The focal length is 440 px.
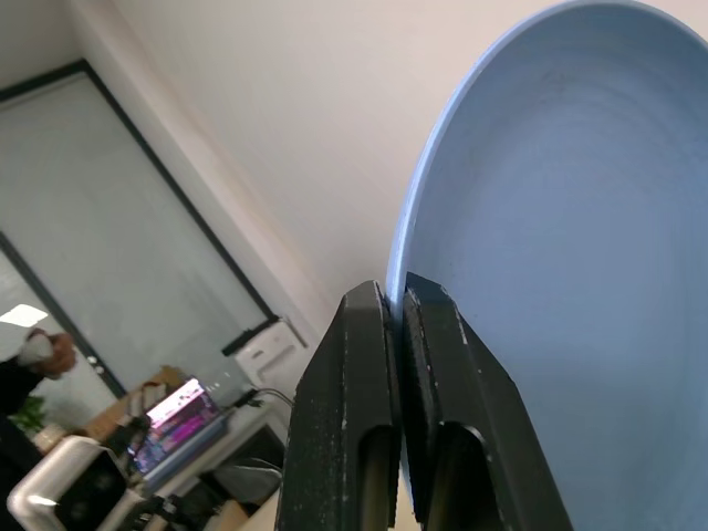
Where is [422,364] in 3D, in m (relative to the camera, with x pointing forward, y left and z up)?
(0.069, -0.012, -0.016)

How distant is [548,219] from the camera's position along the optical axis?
0.133 meters

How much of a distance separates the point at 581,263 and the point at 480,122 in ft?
0.194

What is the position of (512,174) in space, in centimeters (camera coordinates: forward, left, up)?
(12.8, -4.9, 2.7)

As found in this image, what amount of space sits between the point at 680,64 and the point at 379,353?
0.149 meters

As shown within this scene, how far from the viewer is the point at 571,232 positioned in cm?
13.7

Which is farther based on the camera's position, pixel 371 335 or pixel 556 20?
pixel 556 20

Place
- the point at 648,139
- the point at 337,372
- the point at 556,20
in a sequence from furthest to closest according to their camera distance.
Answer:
the point at 648,139, the point at 556,20, the point at 337,372

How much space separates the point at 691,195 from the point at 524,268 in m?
0.090

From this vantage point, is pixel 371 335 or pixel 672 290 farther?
pixel 672 290

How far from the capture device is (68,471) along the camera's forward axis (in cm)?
23.5

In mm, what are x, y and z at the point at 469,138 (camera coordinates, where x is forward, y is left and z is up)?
(114, -32, 33)

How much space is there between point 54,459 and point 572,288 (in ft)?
0.895

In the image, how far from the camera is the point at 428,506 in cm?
6.5

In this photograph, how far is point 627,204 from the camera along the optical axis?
0.493ft

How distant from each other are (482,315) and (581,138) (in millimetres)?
70

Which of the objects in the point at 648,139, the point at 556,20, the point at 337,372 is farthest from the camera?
the point at 648,139

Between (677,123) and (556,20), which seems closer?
(556,20)

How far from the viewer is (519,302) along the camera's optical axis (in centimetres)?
12.5

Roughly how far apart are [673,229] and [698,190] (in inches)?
0.76

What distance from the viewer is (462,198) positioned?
0.119 m

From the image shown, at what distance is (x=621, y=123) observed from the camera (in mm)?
146

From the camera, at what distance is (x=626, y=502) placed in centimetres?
13.8
